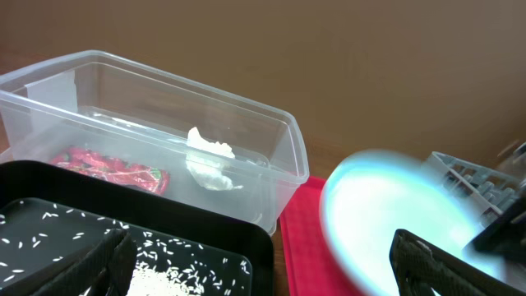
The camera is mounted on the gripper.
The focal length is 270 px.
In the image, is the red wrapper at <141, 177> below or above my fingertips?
above

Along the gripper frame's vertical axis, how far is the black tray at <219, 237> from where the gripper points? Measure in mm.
139 millimeters down

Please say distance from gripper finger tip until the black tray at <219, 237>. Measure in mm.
206 millimeters

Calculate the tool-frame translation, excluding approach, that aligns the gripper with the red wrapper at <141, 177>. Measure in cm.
14.7 centimeters to the left; 10.0 centimeters down

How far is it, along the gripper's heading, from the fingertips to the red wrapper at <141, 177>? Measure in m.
0.202 meters

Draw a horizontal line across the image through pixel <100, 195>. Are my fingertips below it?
yes

